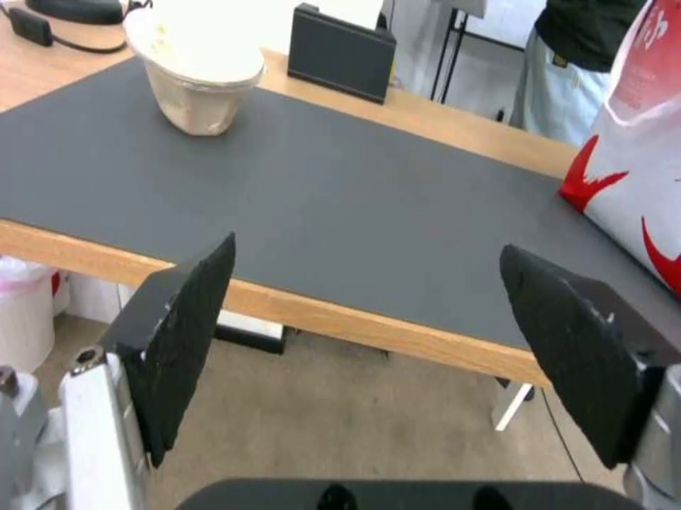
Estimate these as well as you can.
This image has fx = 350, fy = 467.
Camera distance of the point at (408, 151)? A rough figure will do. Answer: 0.54 meters.
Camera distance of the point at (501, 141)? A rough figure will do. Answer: 0.72 meters.
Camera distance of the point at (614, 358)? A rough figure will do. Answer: 0.08 meters.
